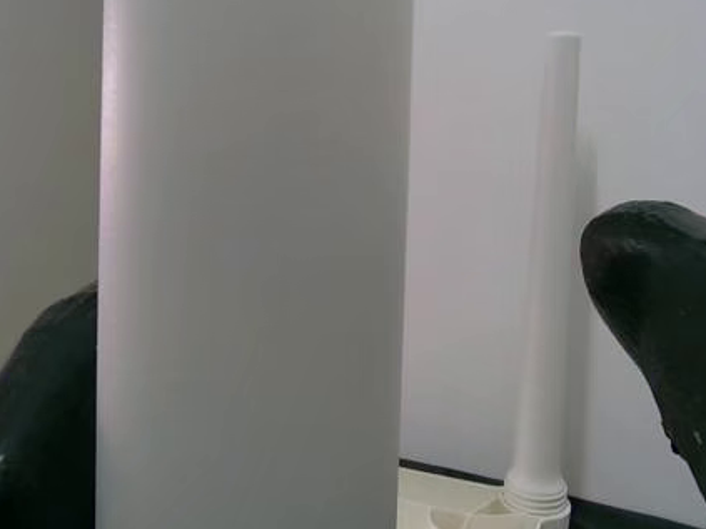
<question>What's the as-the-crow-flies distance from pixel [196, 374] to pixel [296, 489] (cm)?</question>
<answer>1.5 centimetres</answer>
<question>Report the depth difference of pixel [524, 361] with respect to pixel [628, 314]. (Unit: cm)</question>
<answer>45.8 centimetres</answer>
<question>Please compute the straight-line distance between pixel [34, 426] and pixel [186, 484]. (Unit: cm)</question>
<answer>1.5 centimetres</answer>
